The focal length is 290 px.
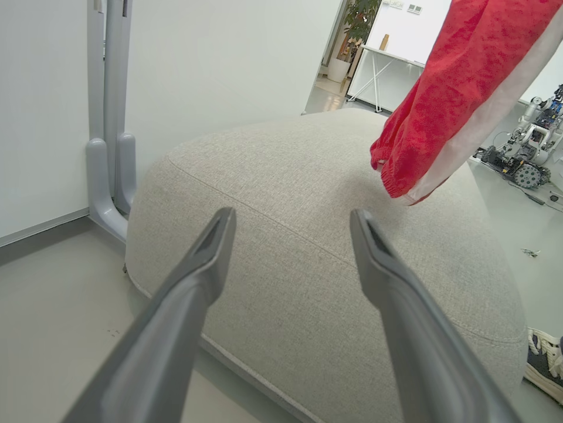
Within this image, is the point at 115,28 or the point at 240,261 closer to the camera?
the point at 240,261

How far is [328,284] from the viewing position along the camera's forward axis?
31.9cm

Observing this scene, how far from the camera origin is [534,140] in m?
2.901

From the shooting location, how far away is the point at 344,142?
0.603m

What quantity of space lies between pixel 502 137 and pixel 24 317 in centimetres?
409.8

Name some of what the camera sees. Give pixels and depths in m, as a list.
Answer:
- grey post (108, 88): 0.581 m

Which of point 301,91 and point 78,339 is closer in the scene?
point 78,339

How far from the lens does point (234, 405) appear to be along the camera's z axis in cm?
46.3

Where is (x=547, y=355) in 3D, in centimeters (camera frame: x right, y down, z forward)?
(68.3, 36.7, 67.0)

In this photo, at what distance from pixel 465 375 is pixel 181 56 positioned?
795mm

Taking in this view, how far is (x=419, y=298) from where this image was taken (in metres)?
0.072

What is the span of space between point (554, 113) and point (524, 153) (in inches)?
19.68

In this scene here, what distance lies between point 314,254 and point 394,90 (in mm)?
4289

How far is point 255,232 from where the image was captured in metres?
0.351

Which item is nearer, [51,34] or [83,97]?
[51,34]

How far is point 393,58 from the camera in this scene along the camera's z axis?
385.5cm

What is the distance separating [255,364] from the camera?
393 millimetres

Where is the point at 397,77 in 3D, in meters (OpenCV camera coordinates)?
(1.593, -1.825, 3.887)
